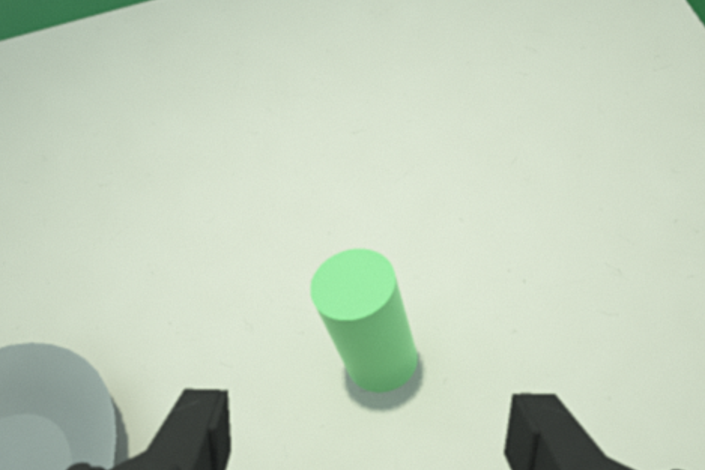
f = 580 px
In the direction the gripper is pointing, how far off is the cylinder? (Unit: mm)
About 90 millimeters
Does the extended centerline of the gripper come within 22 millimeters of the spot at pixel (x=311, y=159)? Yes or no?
No
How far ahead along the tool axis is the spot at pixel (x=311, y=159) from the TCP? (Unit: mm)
About 284 millimeters
